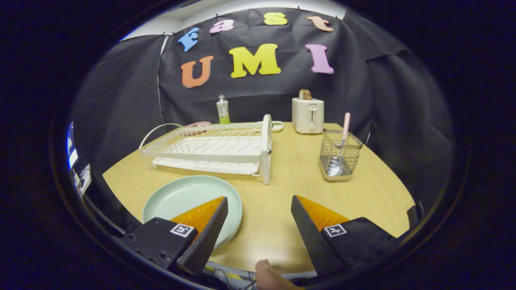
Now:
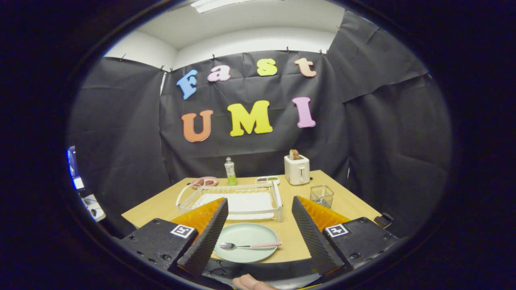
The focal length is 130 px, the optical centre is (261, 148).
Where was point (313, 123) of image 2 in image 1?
[330, 70]
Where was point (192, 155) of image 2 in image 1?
[189, 101]
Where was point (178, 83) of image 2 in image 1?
[179, 40]
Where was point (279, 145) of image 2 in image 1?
[288, 87]
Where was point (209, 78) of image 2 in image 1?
[211, 31]
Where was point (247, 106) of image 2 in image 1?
[251, 48]
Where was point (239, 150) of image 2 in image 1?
[240, 92]
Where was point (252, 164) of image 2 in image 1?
[255, 107]
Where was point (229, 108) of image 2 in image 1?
[231, 51]
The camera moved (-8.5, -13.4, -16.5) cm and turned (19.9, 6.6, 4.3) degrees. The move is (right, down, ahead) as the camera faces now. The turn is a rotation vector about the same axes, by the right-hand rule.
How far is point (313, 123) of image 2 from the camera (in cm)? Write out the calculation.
In image 1: (330, 70)
Lens distortion: too large to triangulate
Estimated depth ≈ 99.9 cm
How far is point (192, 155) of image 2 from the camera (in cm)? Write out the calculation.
In image 1: (189, 101)
Lens distortion: too large to triangulate
Estimated depth ≈ 103.5 cm
